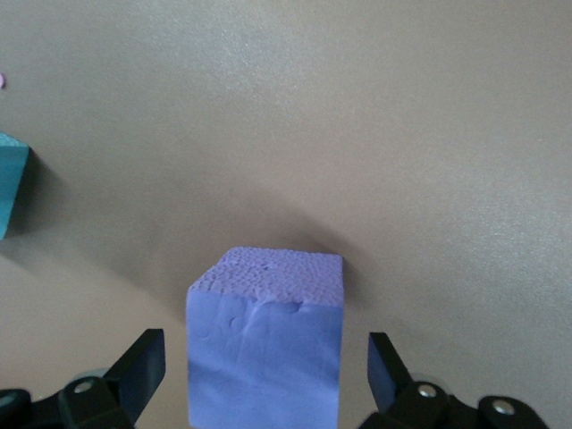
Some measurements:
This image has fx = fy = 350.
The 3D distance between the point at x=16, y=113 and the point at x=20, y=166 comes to 29 millimetres.
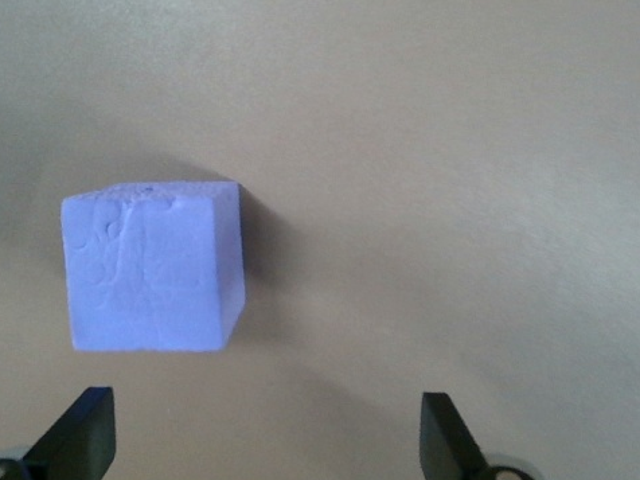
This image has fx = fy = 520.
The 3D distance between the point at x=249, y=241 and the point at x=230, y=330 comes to 54 millimetres.
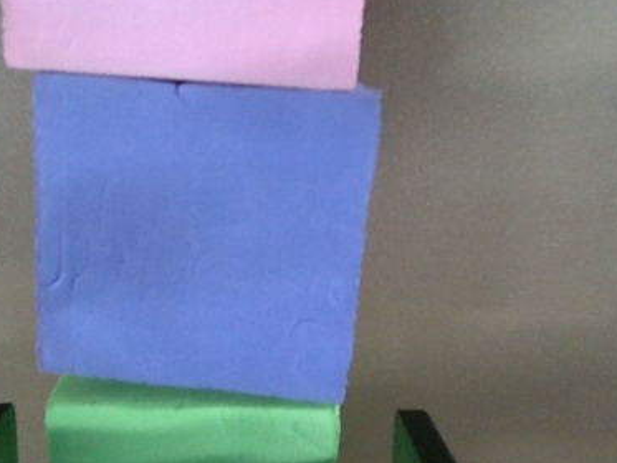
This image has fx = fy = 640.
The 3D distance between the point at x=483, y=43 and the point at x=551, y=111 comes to 26 millimetres.
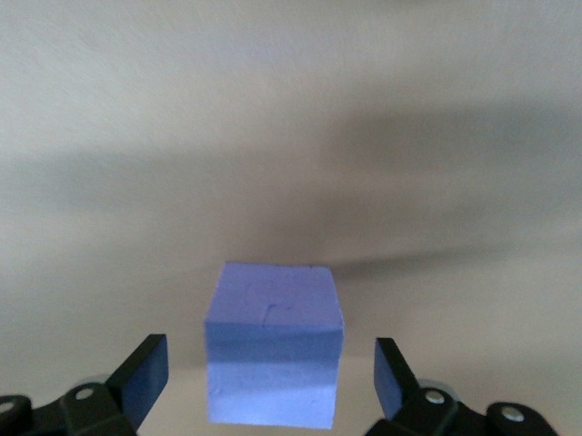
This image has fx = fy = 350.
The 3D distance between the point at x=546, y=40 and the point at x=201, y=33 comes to 162 millimetres.
